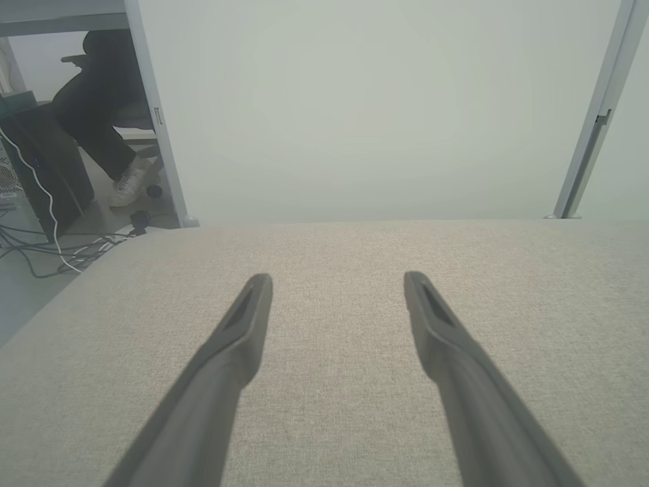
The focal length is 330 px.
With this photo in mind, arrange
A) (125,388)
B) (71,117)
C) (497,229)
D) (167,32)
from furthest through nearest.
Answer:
(71,117) > (167,32) > (497,229) > (125,388)

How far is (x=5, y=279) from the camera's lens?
1.223 meters

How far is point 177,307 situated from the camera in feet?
1.191

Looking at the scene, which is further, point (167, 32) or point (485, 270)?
point (167, 32)

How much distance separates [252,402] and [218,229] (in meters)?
0.337

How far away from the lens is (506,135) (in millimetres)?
757

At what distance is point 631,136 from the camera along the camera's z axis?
748 millimetres

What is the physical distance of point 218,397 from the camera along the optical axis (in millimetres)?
68

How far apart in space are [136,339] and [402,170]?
26.17 inches

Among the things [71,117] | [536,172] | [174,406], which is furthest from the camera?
[71,117]

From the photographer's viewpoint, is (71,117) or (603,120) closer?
(603,120)

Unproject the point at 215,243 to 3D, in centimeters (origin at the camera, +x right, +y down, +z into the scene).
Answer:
(-15.8, 0.0, 49.1)

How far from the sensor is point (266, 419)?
245 millimetres

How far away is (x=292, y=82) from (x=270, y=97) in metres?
0.057

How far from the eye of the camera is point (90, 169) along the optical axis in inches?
69.98

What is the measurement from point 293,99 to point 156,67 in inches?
11.19

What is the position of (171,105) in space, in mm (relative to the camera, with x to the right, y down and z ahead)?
(-330, -299, 743)

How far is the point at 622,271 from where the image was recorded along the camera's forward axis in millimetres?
376

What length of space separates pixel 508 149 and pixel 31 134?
56.11 inches

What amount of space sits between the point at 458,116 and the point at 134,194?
67.99 inches

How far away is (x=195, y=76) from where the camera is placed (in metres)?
0.712

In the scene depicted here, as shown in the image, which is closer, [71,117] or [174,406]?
[174,406]

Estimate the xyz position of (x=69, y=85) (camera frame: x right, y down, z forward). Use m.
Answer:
(-1.040, -0.647, 1.400)
